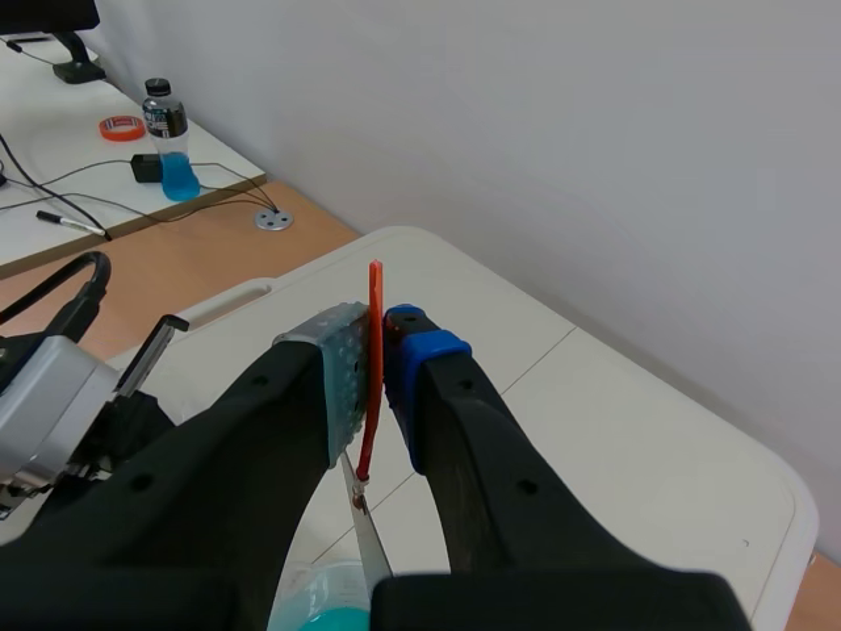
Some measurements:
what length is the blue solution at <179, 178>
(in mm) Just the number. 92
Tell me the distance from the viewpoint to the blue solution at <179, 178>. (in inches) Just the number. 38.9
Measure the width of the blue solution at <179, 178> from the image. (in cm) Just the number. 5.7
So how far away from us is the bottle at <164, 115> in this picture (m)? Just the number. 0.884
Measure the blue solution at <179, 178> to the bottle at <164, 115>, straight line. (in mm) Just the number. 135
